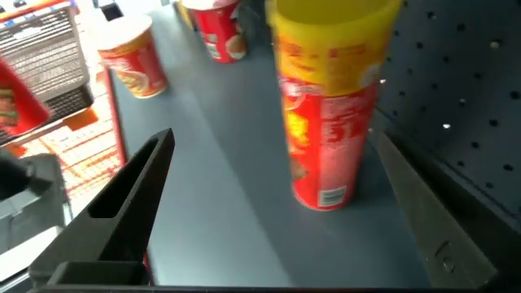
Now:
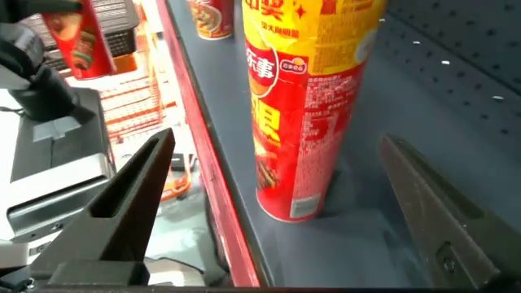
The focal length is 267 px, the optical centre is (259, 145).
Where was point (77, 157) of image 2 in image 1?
[35, 233]
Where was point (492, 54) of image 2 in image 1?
[395, 97]
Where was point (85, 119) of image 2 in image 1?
[43, 188]
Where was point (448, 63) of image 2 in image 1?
hidden
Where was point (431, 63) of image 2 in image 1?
hidden
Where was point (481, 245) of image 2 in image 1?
on the gripper
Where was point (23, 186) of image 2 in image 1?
out of view
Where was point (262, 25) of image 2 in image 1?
moved
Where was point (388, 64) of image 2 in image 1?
hidden
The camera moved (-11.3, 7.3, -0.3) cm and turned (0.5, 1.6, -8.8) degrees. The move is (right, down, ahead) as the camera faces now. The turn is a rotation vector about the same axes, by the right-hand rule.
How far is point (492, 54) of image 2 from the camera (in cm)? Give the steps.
Same point in image 1: (395, 97)
Lens distortion: small
With the camera's turn undone = (395, 97) rotated by (-0.5, -1.6, 8.8) degrees = (391, 121)
Parallax in x = 391 - 492 = -101 px
Pixels from centre = 391 - 259 = 132 px
Depth = (focal length · move right - pixels from centre · move ahead) / parallax = (267 · (-11.3) - 132 · (-0.3)) / (-101) = (-3017.1 - (-39.6)) / (-101) = -2977.5 / (-101) = 29.5 cm
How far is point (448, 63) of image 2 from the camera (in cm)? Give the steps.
Same point in image 1: hidden, so can't triangulate
Estimated depth ≈ 33.5 cm
